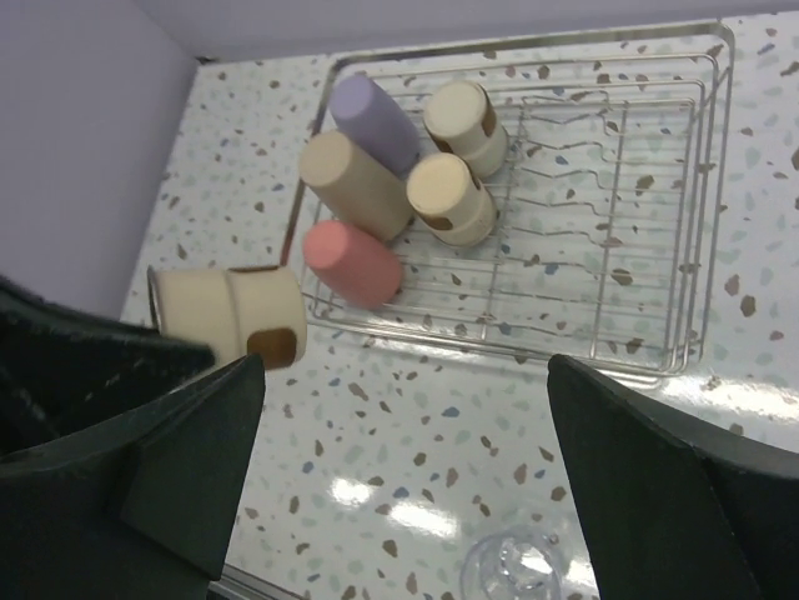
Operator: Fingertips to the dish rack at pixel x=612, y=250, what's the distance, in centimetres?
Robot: 42.6 cm
